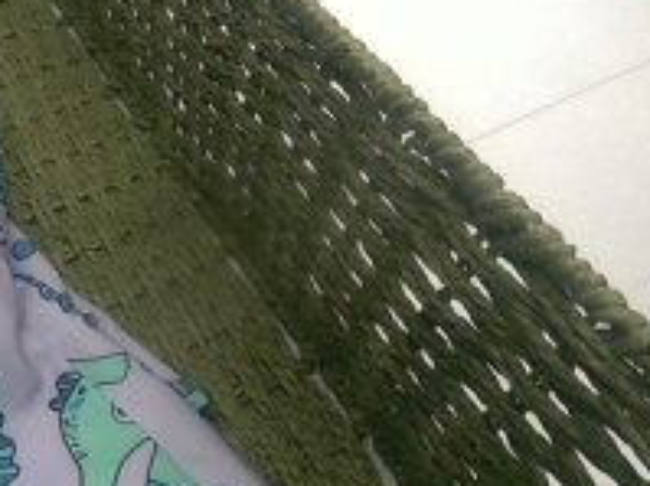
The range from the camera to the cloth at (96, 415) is 0.20 metres.
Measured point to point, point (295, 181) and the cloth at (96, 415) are 0.09 metres apart.
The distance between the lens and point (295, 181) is 0.20 metres.
